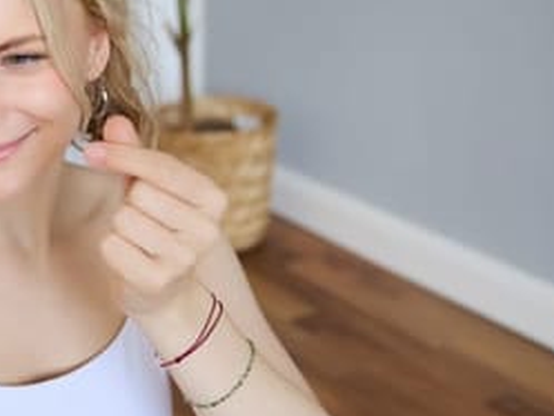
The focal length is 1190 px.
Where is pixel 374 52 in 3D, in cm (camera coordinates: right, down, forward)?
(21, -34, 274)

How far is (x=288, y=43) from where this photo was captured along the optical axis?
9.76 feet

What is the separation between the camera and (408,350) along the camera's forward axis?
8.03 ft

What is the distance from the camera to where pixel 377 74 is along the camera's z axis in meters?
2.75

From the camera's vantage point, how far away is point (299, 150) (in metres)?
3.07

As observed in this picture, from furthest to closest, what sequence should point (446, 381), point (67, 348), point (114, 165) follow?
1. point (446, 381)
2. point (67, 348)
3. point (114, 165)

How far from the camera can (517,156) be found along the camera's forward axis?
251 centimetres

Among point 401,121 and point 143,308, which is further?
point 401,121

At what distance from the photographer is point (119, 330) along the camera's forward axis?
1.00 meters

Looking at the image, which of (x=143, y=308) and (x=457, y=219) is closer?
(x=143, y=308)

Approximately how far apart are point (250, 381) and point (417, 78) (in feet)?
6.15

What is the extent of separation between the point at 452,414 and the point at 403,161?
0.72m

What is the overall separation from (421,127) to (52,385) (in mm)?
1895

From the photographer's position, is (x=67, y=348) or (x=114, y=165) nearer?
(x=114, y=165)

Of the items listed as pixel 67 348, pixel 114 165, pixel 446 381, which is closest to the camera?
pixel 114 165

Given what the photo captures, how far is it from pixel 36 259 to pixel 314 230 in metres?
2.05

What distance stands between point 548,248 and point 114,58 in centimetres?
165

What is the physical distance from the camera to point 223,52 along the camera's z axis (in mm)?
3218

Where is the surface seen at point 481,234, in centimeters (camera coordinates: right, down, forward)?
(41, 6, 263)

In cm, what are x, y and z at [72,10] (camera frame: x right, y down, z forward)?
(-15, -15, 88)

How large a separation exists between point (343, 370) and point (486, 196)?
51 centimetres

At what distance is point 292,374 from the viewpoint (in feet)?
3.26

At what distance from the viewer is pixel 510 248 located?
2.58 m
